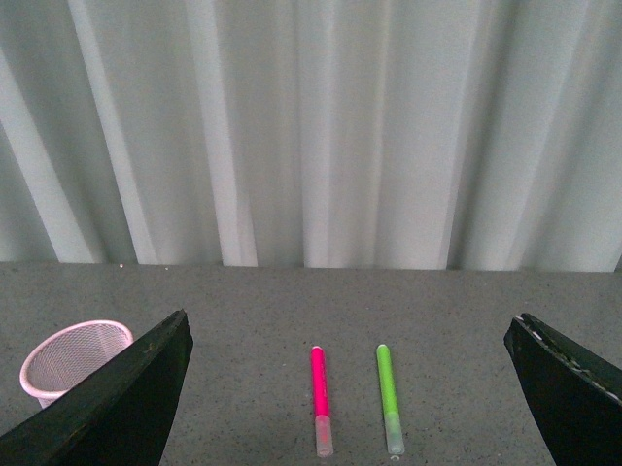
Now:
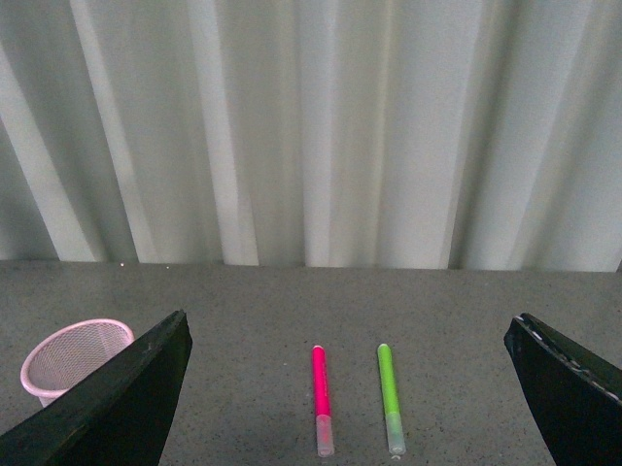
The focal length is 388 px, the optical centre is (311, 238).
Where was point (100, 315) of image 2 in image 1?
[99, 316]
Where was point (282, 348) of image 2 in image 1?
[281, 348]
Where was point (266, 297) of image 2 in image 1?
[265, 298]
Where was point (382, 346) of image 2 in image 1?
[381, 346]
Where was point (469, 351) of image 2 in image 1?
[468, 352]
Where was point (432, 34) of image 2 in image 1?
[430, 35]
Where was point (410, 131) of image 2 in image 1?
[408, 132]
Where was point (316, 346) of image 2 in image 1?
[315, 346]
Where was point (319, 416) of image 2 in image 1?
[318, 417]
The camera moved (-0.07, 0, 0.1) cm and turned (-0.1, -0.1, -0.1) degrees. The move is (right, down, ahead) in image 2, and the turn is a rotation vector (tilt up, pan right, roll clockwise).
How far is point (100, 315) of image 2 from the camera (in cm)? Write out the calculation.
In image 1: (99, 316)
Lens distortion: small
Without the rotation = (99, 316) rotated by (0.1, 0.1, 0.1) degrees = (100, 315)
Disparity in x = 100 - 100 = 0 px, too small to triangulate
Depth ≈ 54.9 cm
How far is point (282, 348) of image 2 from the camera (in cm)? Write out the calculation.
In image 1: (281, 348)
Lens distortion: small
Without the rotation = (281, 348) rotated by (0.1, 0.1, 0.1) degrees = (282, 347)
Disparity in y = 347 - 348 = -1 px, too small to triangulate
Depth ≈ 49.1 cm
